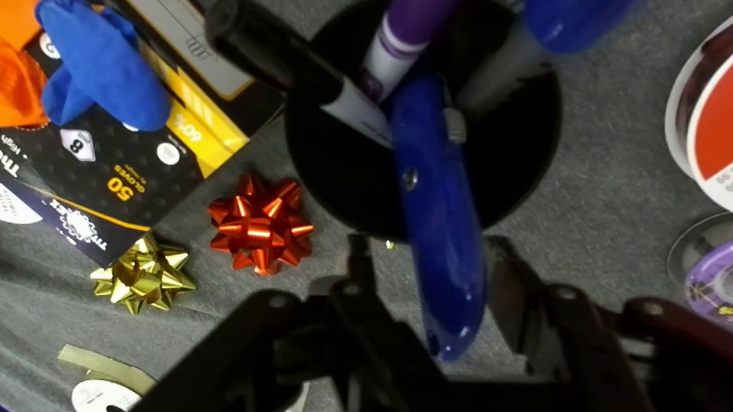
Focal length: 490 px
Give me the direct distance from the black marker seen at x=290, y=52 to the red bow seen at x=259, y=224. Answer in inches. Digits only. 6.9
What's the spatial distance between the spot at x=208, y=289 and the purple marker seen at x=412, y=19 in inches? Digits only. 10.9
Could you estimate how far the purple marker seen at x=412, y=19 is from the camera in inches? Digits only. 4.6
is the black marker seen at x=290, y=52 more distant from the lens than the black mug seen at x=329, y=179 No.
In this picture, how far from the camera is the red bow seen at x=259, y=224 in inches? Digits only. 11.1
Tell me the distance from the viewpoint to the spot at x=7, y=351. Answer in inches. Digits only. 16.5
